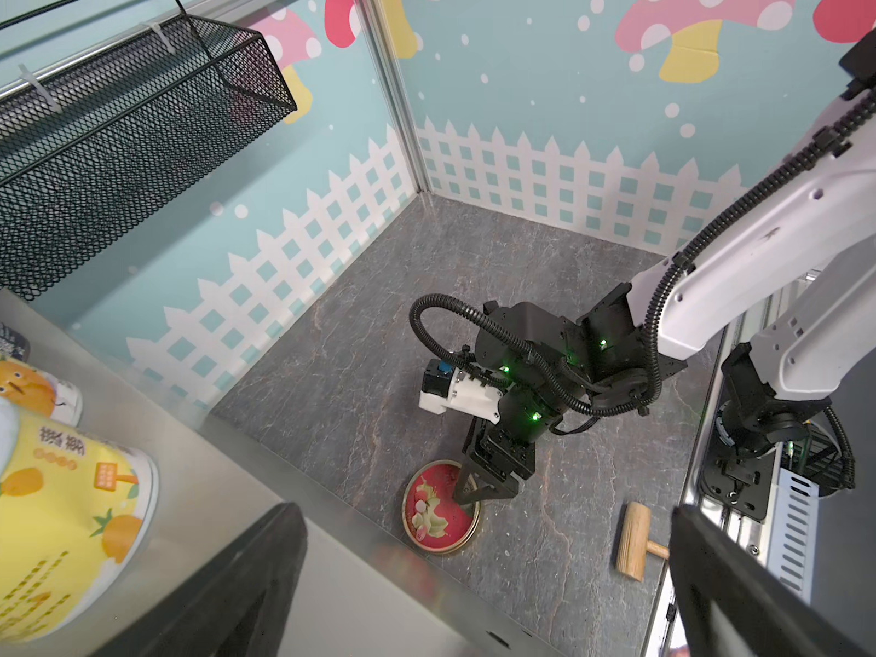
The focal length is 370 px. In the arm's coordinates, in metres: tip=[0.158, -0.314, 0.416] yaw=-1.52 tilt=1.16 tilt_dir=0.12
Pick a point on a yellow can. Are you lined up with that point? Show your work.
Yellow can: pixel (53, 494)
Where the gripper would land if it went straight down: (538, 615)
Error right in the picture ~ -0.167 m
Error up in the picture ~ 0.022 m
Picture right, in the arm's axes = (cos(yaw), sin(yaw)) = (cos(-1.52), sin(-1.52)) = (0.051, -0.999)
Picture up, in the arm's axes = (-sin(yaw), cos(yaw)) = (0.999, 0.051)
Move = error right * picture right + error up * picture up = -0.167 * (0.051, -0.999) + 0.022 * (0.999, 0.051) = (0.013, 0.168) m
New position = tip + move = (0.158, -0.314) + (0.013, 0.168) = (0.171, -0.146) m
Length of the move = sqrt(0.013**2 + 0.168**2) = 0.169 m
Lined up (within 0.02 m)? 0.169 >= 0.02, so no
